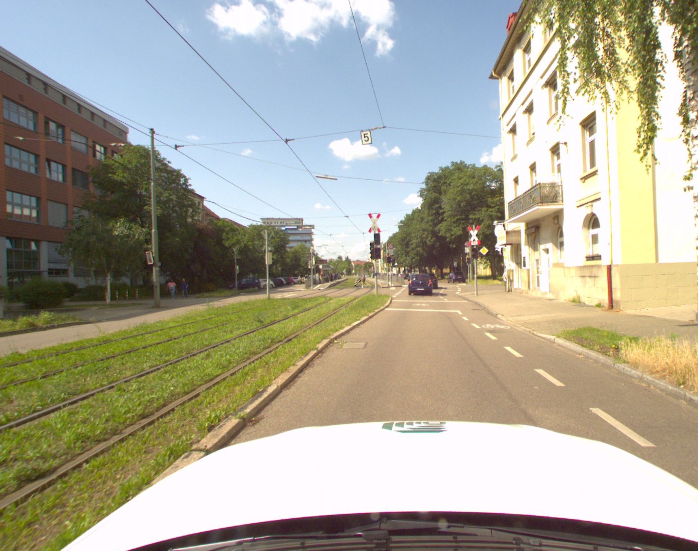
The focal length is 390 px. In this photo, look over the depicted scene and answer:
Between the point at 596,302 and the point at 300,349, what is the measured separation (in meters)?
11.8

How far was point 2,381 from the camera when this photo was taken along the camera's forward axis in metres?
7.03

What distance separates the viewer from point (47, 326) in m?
17.1

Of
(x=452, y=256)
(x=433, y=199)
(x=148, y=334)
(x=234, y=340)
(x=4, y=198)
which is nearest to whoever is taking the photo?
(x=234, y=340)

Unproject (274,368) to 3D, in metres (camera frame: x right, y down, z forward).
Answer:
(-1.08, 1.41, 6.33)

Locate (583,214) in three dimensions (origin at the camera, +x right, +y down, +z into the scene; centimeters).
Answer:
(957, -246, 1468)

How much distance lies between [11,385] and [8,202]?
44.2 metres

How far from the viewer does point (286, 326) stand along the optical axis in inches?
460

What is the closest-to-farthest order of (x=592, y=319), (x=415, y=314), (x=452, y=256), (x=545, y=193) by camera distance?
(x=592, y=319) → (x=415, y=314) → (x=545, y=193) → (x=452, y=256)

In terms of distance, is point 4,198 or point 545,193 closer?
point 545,193

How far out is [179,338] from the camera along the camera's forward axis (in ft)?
34.8

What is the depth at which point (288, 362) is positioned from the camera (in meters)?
6.50

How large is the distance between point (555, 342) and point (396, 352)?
3732 millimetres

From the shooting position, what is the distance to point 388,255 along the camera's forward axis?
41.4 m

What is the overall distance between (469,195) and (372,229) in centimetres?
2200

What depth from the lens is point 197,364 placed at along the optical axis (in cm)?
726

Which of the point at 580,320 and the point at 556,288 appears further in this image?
the point at 556,288

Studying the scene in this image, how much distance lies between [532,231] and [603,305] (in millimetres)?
8018

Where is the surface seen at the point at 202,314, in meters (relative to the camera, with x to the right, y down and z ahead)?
(-5.76, 1.56, 17.24)

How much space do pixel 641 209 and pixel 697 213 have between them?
9050 millimetres

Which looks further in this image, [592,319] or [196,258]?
[196,258]

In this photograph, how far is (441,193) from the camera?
55.0 meters

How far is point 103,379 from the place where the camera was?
256 inches
